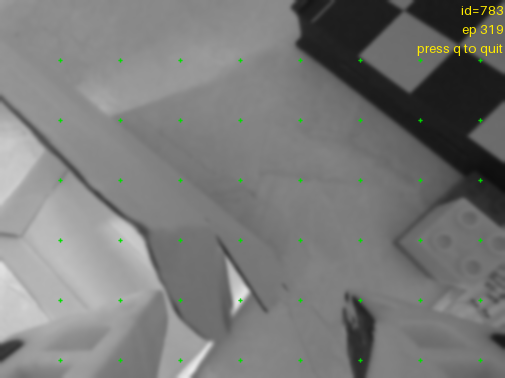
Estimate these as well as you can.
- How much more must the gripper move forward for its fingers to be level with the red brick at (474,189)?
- 9.6 centimetres.
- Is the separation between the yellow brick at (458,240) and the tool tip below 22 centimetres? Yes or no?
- Yes.
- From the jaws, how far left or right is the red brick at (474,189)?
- 13.1 centimetres to the right.
